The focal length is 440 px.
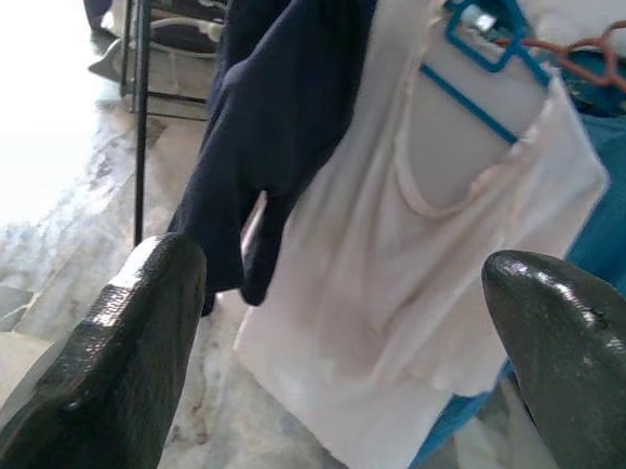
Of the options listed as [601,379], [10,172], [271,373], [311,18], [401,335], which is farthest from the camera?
[10,172]

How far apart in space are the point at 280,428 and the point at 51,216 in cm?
69.1

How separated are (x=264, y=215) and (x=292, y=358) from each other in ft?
1.177

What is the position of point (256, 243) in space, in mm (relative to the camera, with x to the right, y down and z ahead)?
(-64, 11, 505)

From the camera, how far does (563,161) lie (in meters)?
0.408

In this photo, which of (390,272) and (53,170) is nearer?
(390,272)

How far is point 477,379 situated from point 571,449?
46.4 centimetres

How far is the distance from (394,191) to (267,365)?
448 millimetres

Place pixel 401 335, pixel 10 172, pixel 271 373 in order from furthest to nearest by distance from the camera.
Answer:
1. pixel 10 172
2. pixel 271 373
3. pixel 401 335

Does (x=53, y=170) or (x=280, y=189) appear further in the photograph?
(x=53, y=170)

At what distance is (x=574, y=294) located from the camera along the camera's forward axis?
75 mm

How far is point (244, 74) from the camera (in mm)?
368

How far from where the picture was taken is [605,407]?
0.208 ft

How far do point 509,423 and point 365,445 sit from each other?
0.483 m

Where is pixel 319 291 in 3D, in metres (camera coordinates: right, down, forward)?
(0.010, 0.084, 0.648)

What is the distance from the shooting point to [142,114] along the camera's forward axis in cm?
84.6

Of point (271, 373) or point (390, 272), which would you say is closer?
point (390, 272)

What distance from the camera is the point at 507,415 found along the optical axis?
1009 mm

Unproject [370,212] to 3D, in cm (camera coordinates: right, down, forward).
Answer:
(7.2, -2.7, 54.6)

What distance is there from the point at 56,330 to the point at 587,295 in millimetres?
934

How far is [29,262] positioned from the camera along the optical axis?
35.55 inches

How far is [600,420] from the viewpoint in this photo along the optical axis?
64 mm

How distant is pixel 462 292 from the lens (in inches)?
18.44
